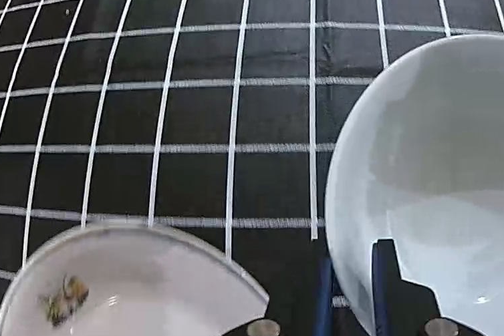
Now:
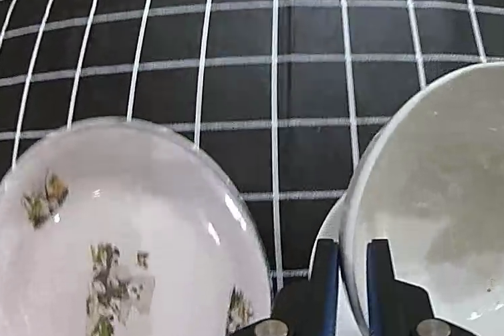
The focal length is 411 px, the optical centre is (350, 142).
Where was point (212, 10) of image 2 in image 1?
[242, 84]
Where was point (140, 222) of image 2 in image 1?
[170, 329]
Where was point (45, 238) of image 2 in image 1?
[65, 335]
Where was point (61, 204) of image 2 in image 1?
[81, 304]
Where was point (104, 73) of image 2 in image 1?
[123, 150]
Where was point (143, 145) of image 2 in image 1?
[172, 254]
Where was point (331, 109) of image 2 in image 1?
hidden
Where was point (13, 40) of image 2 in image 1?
[22, 97]
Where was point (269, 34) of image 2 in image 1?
[306, 120]
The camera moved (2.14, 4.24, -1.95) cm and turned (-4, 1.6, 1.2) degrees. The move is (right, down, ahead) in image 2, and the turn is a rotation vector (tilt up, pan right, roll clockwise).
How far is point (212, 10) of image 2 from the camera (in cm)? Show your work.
Match in image 1: (242, 84)
Lens distortion: too large to triangulate
Depth ≈ 28.0 cm
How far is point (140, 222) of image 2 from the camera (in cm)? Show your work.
Match in image 1: (170, 329)
Lens distortion: too large to triangulate
Depth ≈ 20.8 cm
